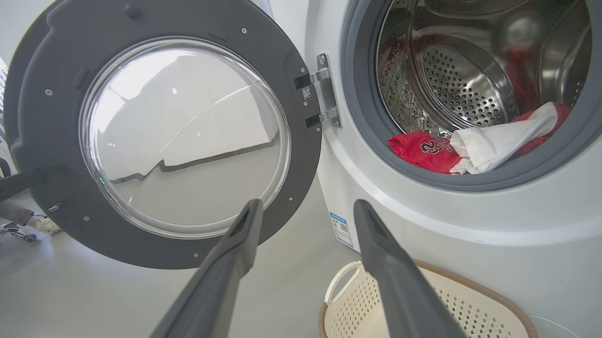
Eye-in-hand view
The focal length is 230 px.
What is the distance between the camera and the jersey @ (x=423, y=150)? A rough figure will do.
39 centimeters

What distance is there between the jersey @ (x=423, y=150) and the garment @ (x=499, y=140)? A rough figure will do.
10 centimeters

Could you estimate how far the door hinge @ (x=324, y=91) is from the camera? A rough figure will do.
42 centimeters

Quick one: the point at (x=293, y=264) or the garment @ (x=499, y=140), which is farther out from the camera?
The point at (x=293, y=264)

